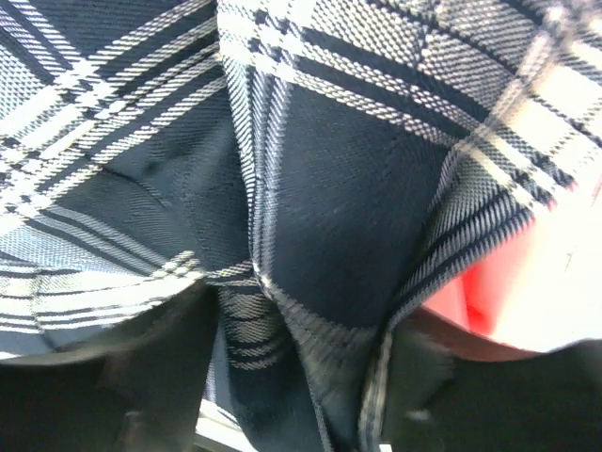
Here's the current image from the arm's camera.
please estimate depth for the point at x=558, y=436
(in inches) approx. 1.4 inches
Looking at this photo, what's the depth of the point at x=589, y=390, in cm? approx. 3.2 centimeters
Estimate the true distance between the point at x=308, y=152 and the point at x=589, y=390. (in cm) approx. 6.1 centimeters
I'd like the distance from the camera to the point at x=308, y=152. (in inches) approx. 3.1 inches
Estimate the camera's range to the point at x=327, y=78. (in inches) approx. 3.0 inches
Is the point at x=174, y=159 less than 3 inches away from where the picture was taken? no
